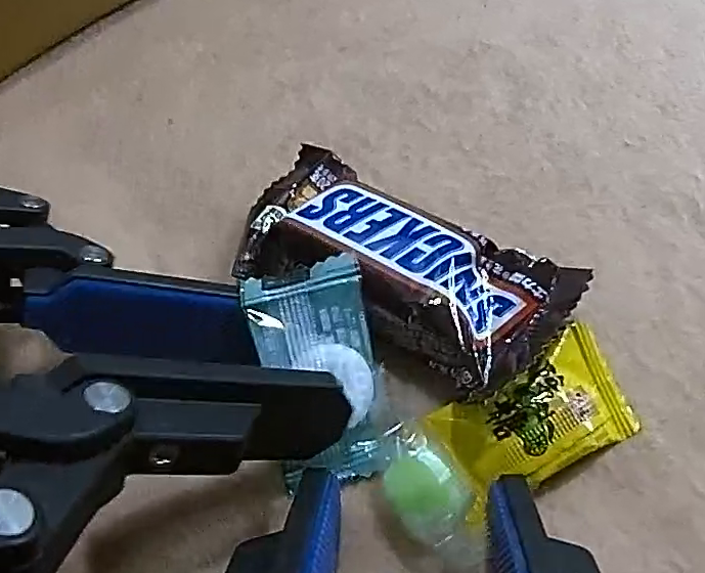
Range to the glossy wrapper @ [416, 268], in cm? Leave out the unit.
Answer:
13.0
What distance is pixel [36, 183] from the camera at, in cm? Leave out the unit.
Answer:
18.2
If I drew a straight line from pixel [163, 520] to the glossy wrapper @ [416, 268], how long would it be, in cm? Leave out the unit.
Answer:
7.6
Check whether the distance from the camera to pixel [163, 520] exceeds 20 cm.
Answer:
no
